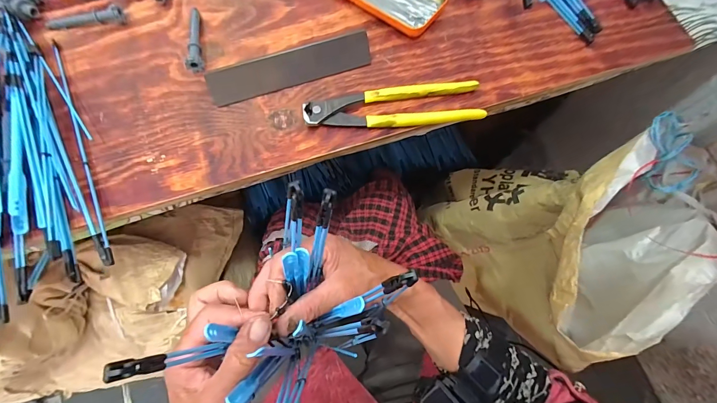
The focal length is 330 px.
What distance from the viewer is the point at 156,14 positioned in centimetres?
44.0

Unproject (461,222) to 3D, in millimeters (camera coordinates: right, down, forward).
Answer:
(234, 47, 759)

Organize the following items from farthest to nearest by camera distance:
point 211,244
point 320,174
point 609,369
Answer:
point 609,369, point 320,174, point 211,244

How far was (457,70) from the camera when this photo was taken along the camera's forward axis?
41.0 centimetres

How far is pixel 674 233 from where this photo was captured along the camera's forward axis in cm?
49.6

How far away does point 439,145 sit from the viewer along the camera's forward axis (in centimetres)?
97.9

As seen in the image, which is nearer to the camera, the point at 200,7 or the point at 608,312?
the point at 200,7

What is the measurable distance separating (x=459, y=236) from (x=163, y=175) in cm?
67.3

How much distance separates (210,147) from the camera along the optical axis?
1.241 feet

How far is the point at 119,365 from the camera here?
0.150m

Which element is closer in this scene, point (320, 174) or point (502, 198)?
point (502, 198)

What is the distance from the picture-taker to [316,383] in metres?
0.458

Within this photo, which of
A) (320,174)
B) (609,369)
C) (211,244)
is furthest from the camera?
(609,369)

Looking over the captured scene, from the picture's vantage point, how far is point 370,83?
1.329ft

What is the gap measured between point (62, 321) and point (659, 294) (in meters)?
1.003

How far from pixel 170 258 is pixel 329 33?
0.452m

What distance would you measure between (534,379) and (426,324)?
111mm

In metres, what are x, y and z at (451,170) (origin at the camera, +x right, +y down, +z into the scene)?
(0.267, -0.089, 0.965)

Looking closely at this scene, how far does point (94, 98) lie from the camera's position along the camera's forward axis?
1.311ft

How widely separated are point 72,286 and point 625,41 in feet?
3.251

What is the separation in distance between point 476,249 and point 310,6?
0.660 m

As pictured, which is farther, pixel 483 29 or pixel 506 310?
pixel 506 310

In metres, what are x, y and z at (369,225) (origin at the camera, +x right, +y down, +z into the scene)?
(0.019, 0.042, 0.582)
